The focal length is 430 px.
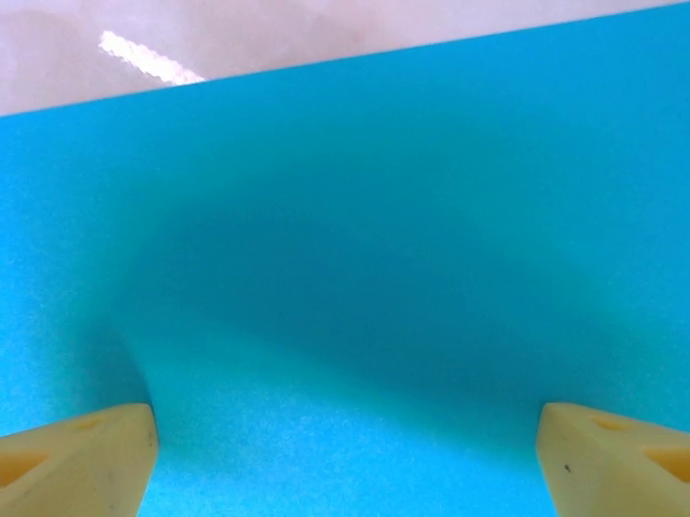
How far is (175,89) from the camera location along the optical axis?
0.072m

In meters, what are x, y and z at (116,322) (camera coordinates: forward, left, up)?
(0.086, 0.047, -0.012)

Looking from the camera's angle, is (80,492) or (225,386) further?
(225,386)

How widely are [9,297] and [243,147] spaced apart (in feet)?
0.187

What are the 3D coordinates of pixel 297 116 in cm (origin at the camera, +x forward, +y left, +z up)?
(7.4, 0.8, 2.6)

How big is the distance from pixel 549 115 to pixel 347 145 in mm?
36

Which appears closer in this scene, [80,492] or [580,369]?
[80,492]

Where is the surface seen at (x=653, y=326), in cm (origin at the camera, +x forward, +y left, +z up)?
(8.7, -6.4, -1.3)

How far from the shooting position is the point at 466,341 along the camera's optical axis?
8.8 cm

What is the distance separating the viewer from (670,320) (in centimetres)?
8.7

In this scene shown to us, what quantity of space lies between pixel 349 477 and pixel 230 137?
0.079 metres

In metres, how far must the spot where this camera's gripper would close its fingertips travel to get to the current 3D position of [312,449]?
0.011

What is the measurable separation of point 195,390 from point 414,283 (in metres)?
0.052

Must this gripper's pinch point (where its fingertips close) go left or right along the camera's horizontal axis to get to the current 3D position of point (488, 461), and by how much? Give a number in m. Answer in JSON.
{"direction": "right", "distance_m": 0.032}

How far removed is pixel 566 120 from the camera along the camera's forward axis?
0.245 feet

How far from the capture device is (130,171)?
0.251ft

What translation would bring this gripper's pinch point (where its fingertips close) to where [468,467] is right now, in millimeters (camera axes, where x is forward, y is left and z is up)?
(4, -28, -12)

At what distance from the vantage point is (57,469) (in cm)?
6.4

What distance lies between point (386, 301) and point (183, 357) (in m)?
0.044

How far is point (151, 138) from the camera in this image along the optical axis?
7.5 centimetres

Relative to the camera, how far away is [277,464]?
9.7cm

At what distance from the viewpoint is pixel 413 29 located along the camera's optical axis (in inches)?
2.75

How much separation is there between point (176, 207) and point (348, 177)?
33 millimetres

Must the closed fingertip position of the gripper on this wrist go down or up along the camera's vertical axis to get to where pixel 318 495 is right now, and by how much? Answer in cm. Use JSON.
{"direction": "down", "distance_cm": 2.0}
